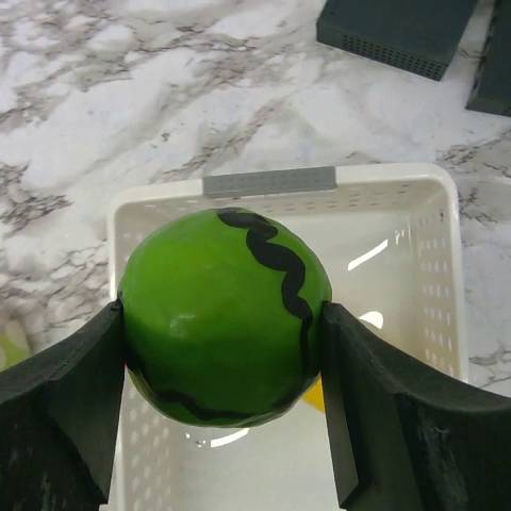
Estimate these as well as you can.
Q1. Suppose a robot must pull the white basket near (x=380, y=224), not push it, so it ends up further off-centre in the image. Which side of the white basket near (x=380, y=224) should the gripper hold, right or left?
A1. right

Q2. Nudging the white basket near (x=380, y=224) so it sits nearer the image's vertical centre line means moving it which way, right or left?
A2. left

